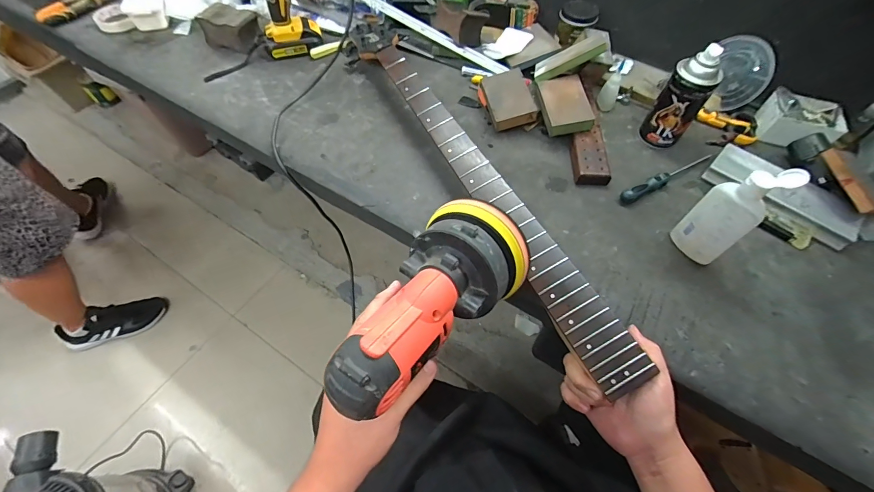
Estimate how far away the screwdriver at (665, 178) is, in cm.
57.9
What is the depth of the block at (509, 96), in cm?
63.3
